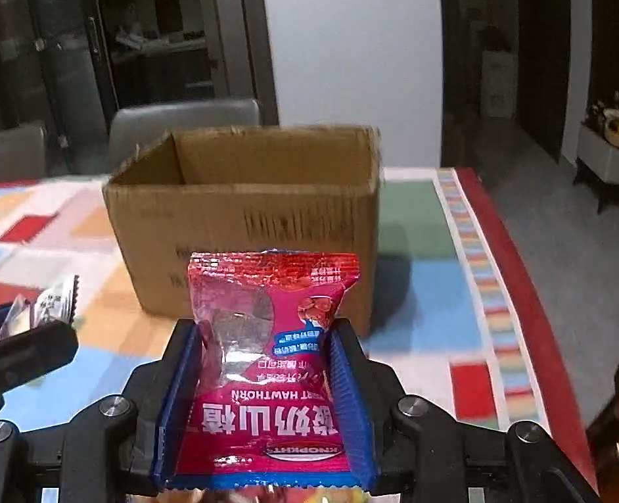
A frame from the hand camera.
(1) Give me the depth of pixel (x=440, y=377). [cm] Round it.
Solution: It's about 32 cm away.
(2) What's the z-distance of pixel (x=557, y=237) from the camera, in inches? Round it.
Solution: That's 66 in.
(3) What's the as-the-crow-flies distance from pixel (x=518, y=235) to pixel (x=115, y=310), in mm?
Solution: Around 1790 mm.
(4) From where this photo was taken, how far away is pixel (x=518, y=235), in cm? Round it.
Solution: Estimated at 173 cm.
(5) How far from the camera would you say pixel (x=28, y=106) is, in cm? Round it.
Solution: Estimated at 157 cm.
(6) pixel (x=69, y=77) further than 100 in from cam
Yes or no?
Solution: no
